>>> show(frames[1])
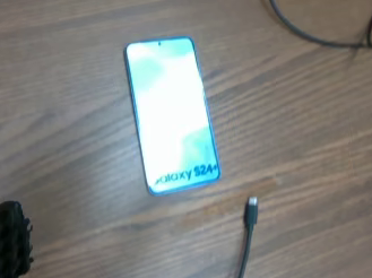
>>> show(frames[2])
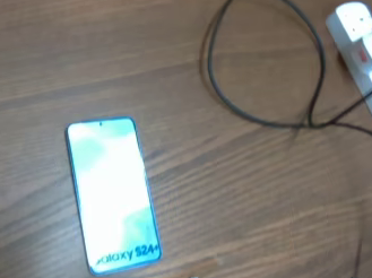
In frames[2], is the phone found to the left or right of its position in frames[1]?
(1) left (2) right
(1) left
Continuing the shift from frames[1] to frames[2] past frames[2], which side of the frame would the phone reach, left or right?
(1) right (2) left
(2) left
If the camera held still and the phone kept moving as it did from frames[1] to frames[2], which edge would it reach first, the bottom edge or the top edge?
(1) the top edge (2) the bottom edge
(2) the bottom edge
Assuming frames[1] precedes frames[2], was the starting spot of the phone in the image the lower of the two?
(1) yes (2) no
(2) no
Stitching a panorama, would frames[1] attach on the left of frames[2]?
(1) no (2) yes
(2) yes
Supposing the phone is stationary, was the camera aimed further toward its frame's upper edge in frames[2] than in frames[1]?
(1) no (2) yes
(2) yes
